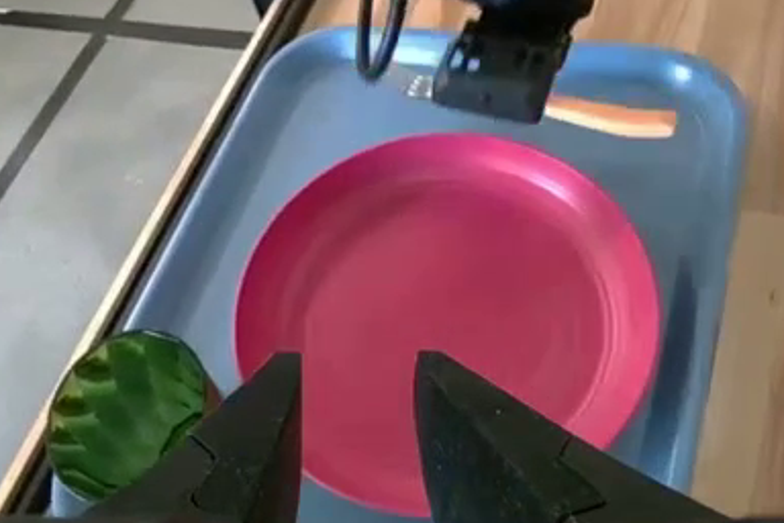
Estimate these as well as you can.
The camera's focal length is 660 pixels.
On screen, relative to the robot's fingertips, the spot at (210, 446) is lower.
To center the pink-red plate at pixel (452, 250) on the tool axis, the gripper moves 9 centimetres to the right and 8 centimetres down.
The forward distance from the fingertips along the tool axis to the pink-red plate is 32 centimetres.
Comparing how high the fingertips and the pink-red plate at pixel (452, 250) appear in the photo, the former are lower.
